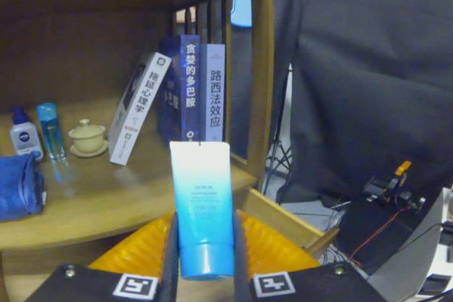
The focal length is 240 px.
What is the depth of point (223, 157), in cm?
15.0
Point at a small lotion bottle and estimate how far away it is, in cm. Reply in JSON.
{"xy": [25, 135], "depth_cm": 38.8}
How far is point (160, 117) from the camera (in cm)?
54.6
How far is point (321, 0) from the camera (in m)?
0.900
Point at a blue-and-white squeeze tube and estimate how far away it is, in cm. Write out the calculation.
Location: (202, 206)
Endpoints: (176, 212), (233, 208)
Apparent span = √((233 − 176)² + (212 − 208)²) = 57 px
Actual span ≈ 3.4 cm
Distance from the camera = focal length × actual span / apparent span = 240 × 3.4 / 57 = 14.3 cm
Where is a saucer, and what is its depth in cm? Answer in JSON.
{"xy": [88, 152], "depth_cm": 44.9}
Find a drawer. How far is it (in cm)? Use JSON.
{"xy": [282, 216], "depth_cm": 32.8}
